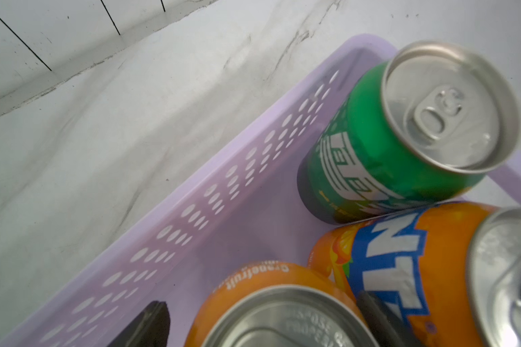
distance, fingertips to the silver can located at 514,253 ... 8.6 cm
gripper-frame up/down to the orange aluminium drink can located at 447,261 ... up 3.7 cm
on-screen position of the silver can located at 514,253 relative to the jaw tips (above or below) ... above
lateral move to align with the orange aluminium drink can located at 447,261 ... right 5.9 cm
